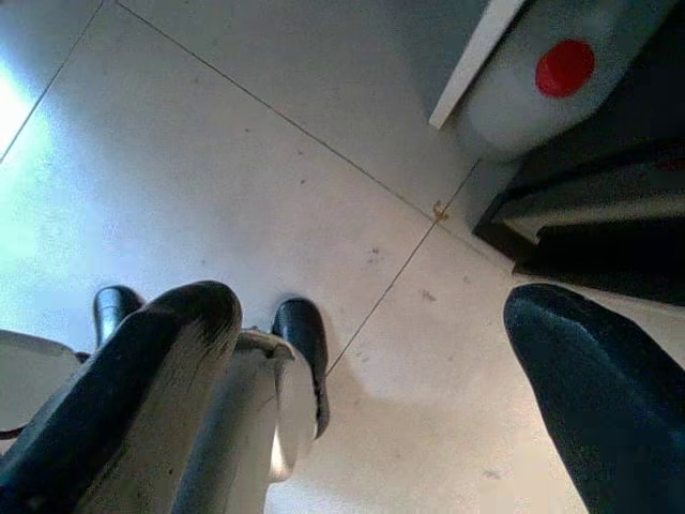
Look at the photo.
Estimate the camera's range to the red cap at column 563, row 65. (in metres) A rough figure will do. Answer in a sentence. The red cap at column 563, row 65 sits about 0.40m away.
Camera-to-surface at column 371, row 273 range? (in metres) A rough figure will do. Answer in a sentence. I'd say 0.62m.
What is the distance between the surface at column 79, row 271 and the red cap at column 563, row 65, measured point to point? (in metres) A rough figure will do. Tell me briefly. Looks like 0.68m.
what depth is the surface at column 421, row 399 at
(in metres) A rough figure will do. Answer in a sentence. Its depth is about 0.63m.
